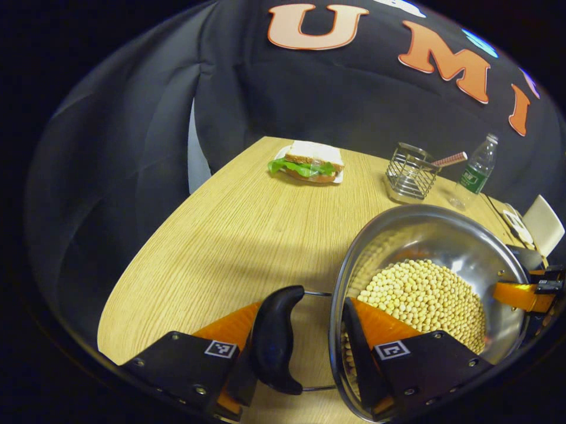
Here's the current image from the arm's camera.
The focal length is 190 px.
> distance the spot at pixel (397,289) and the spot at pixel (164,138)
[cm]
Roughly 67.2 cm.
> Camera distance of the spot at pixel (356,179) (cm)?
Roughly 34.6 cm.
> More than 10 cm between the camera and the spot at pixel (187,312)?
Yes.
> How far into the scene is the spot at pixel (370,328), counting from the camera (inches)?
Roughly 3.1 in.
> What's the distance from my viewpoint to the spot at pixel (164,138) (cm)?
Roughly 45.1 cm.
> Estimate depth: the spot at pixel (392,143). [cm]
Roughly 44.5 cm.
